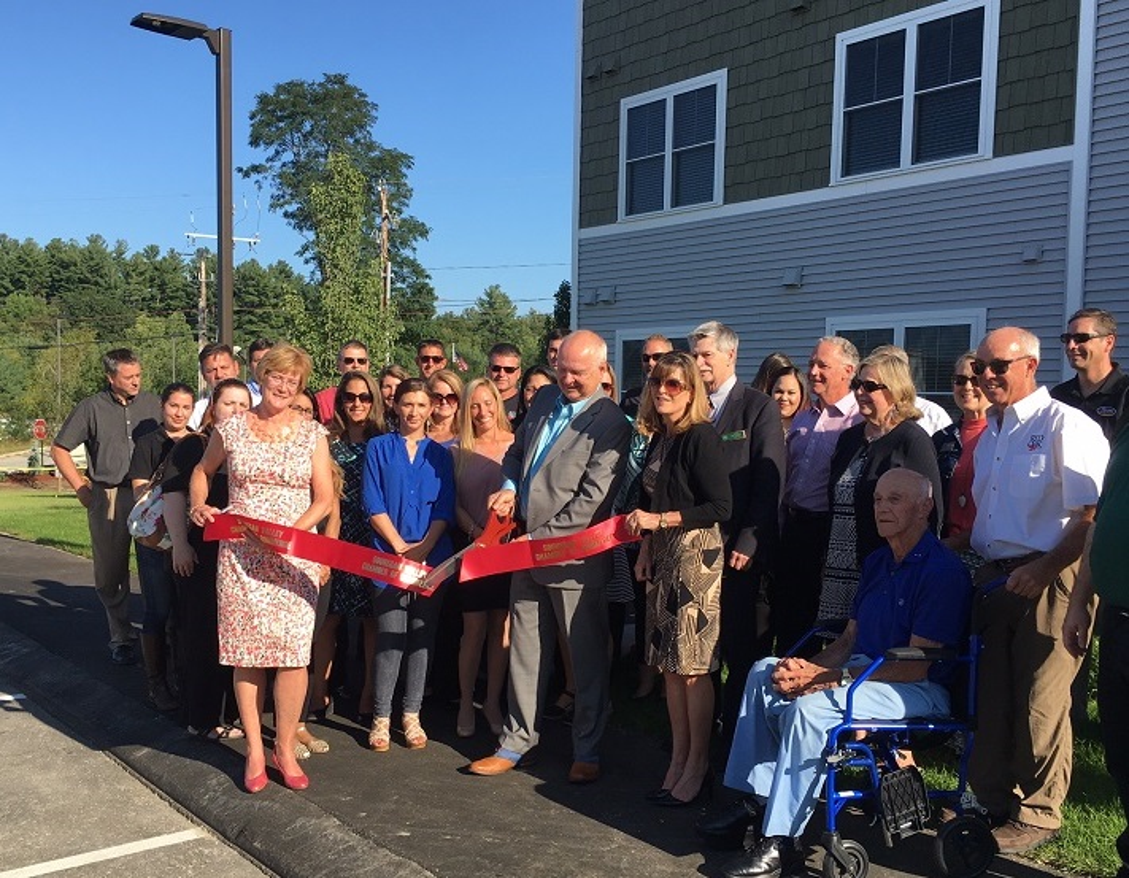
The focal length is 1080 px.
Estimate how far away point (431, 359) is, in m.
7.54
